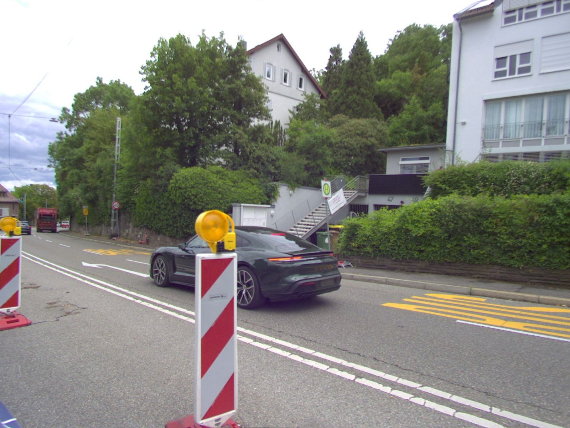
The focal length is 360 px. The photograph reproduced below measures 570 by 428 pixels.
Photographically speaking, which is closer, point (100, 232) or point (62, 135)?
point (100, 232)

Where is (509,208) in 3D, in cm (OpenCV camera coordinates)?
(565, -13, 936)

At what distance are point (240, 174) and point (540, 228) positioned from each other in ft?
45.3

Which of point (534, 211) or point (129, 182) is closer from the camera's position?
point (534, 211)

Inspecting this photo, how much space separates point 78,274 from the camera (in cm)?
956

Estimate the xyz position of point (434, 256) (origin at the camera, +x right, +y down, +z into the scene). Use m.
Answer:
(4.22, 1.16, 10.40)

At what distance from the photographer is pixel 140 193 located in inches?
903

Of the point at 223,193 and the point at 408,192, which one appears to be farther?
the point at 408,192

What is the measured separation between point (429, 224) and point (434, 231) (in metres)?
0.26

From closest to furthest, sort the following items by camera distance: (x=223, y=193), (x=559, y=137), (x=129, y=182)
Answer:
1. (x=223, y=193)
2. (x=559, y=137)
3. (x=129, y=182)

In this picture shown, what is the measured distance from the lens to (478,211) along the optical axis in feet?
31.9

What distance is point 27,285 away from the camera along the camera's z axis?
25.6 ft

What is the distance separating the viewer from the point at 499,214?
9.43m

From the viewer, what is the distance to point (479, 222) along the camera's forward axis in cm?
976

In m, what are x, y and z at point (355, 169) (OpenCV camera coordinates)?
(5.01, -3.15, 26.02)

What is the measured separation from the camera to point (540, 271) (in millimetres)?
8877

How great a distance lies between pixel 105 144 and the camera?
2969 centimetres

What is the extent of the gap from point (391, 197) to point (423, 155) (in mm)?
3424

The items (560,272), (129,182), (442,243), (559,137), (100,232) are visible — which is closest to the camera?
(560,272)

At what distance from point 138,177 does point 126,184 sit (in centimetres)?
469

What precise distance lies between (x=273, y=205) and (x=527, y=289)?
12997mm

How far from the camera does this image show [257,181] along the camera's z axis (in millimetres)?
19959

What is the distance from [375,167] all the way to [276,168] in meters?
9.55
